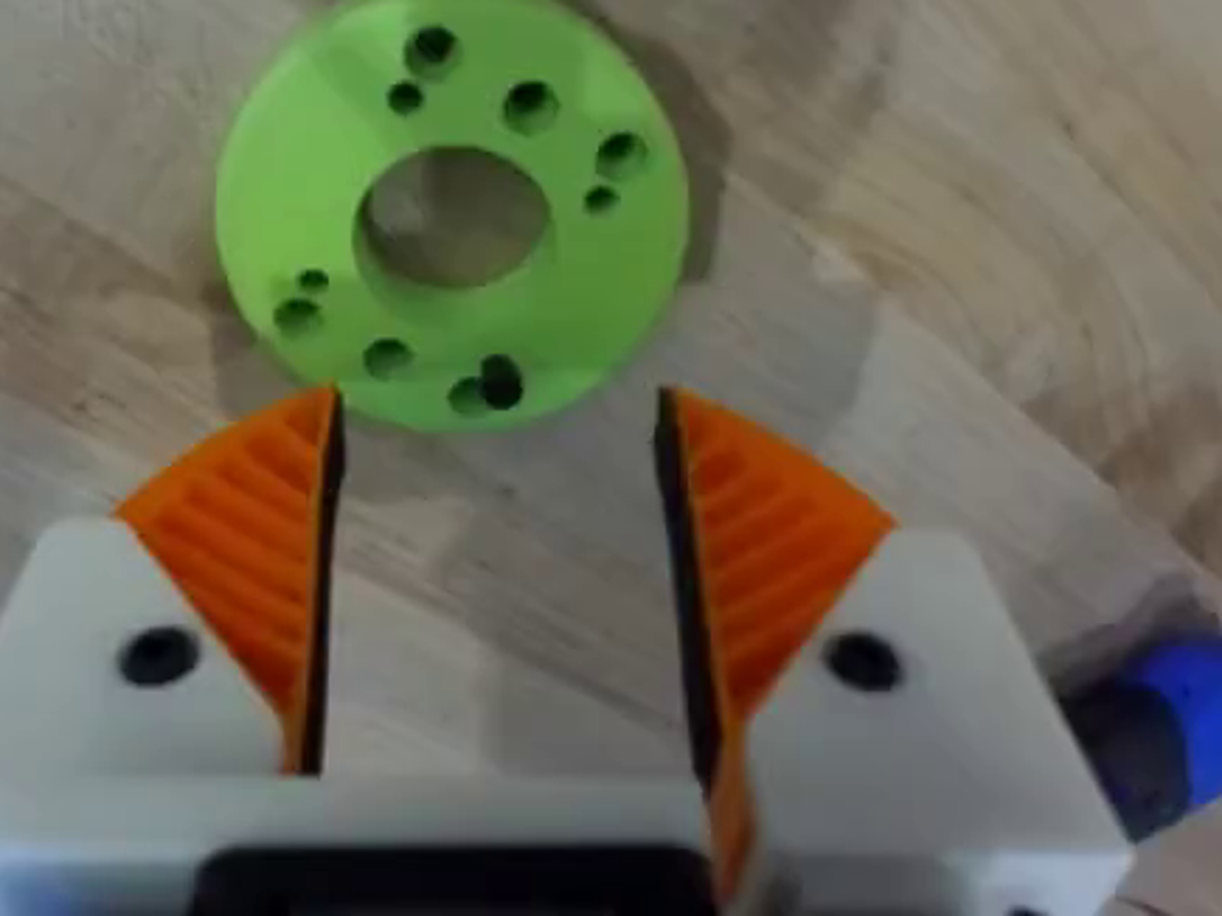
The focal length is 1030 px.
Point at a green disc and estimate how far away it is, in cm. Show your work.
Pixel: (450, 60)
Edges: (290, 44), (613, 368)
Span in the image = sqrt((613 - 290)^2 + (368 - 44)^2) = 457 px
True span: about 8.7 cm
Distance from the camera = focal length * true span / span in the image = 1030 * 8.7 / 457 = 19.6 cm
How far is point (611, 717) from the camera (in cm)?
29.9
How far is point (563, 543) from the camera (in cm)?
26.1
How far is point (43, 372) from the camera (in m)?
0.225
